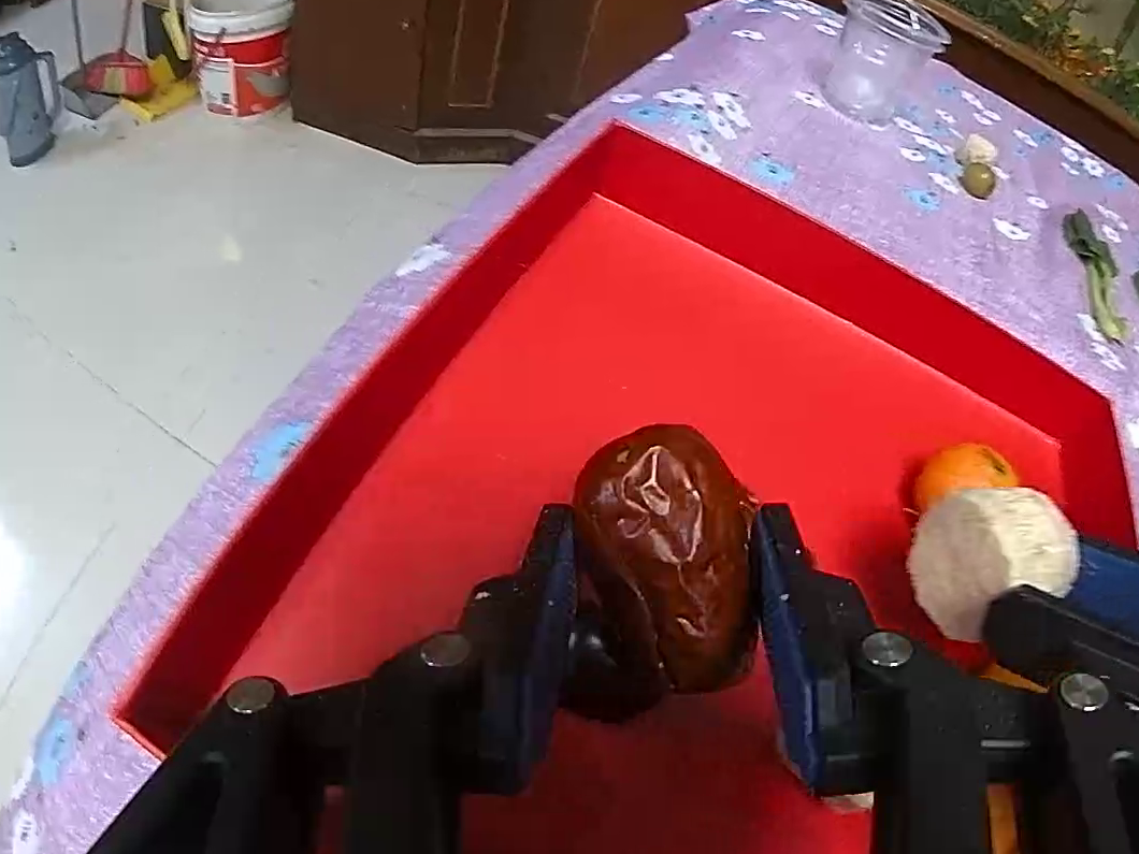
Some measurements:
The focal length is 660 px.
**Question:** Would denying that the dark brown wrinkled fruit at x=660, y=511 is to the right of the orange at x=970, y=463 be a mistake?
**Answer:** no

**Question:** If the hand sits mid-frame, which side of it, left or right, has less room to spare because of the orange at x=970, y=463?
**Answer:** right

